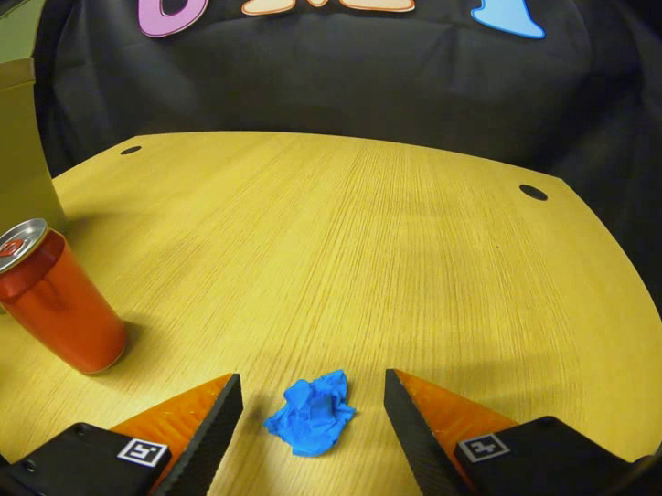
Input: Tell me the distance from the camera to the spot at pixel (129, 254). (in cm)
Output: ~24.5 cm
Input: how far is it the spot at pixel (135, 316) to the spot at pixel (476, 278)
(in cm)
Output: ~27.7 cm
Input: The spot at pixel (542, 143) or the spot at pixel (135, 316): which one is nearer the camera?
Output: the spot at pixel (135, 316)
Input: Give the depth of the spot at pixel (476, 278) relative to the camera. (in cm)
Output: ~23.5 cm
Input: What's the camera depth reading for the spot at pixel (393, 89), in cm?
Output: ~51.3 cm
